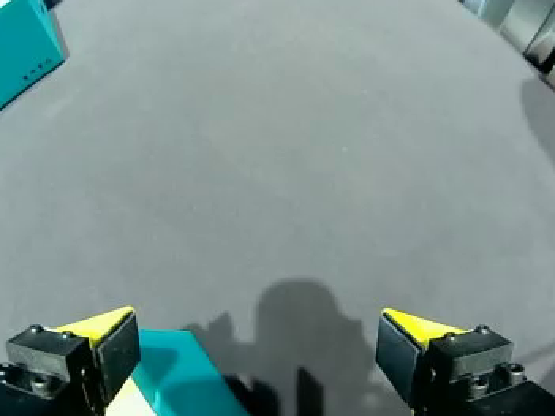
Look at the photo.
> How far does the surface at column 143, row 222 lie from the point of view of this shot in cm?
29.9 cm.
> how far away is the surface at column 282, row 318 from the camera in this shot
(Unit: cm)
27.0 cm.
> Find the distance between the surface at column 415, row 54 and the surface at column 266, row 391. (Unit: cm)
42.3 cm.
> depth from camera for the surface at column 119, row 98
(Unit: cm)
35.1 cm.
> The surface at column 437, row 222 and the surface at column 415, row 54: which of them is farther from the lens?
The surface at column 415, row 54.
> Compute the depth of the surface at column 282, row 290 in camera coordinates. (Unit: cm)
27.9 cm.
